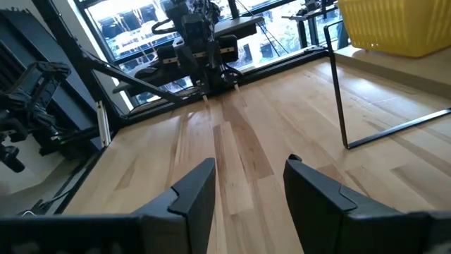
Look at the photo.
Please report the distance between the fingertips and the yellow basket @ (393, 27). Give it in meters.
approximately 0.209 meters
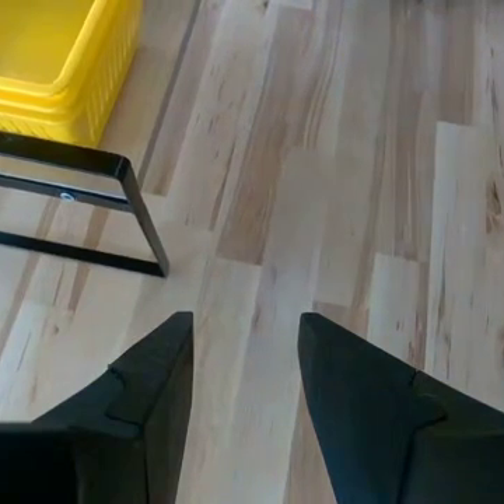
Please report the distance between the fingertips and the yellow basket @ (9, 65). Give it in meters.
approximately 0.206 meters
